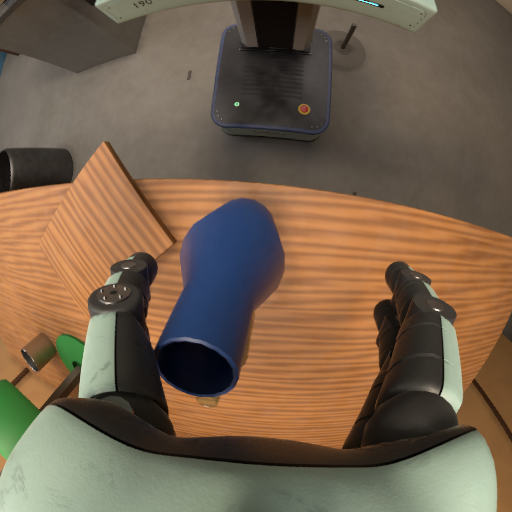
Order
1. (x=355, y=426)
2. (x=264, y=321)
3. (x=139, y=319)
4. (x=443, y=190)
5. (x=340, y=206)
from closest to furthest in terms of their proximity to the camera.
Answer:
(x=355, y=426) < (x=139, y=319) < (x=340, y=206) < (x=264, y=321) < (x=443, y=190)

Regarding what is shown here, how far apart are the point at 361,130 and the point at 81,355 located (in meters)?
1.517

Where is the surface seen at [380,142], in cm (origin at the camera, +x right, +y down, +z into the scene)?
(66.2, -60.4, 100.3)

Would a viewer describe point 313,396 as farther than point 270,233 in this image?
Yes

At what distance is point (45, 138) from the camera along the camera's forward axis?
3.595ft

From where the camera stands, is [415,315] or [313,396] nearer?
[415,315]

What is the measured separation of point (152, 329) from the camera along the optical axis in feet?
1.499

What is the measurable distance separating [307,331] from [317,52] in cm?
104.5

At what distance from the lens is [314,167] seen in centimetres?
108.6

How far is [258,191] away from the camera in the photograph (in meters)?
0.350

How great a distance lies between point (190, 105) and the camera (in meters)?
1.022

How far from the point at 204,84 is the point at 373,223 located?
1168mm

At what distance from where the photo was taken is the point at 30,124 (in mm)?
1051

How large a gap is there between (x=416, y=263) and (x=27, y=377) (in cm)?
163.6

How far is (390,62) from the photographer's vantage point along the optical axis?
32.55 inches

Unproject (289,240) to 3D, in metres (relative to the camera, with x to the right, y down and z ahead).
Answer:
(0.054, -0.025, 0.370)

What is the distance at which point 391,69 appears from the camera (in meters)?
0.843

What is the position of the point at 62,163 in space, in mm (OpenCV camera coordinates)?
(-1272, -608, 1055)

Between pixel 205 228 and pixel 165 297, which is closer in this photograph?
pixel 205 228

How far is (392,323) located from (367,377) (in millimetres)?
461

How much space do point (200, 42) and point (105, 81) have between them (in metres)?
0.672

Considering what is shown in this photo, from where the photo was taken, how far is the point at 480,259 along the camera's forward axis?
0.343 metres

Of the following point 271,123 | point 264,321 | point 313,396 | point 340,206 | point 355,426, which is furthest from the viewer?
point 271,123
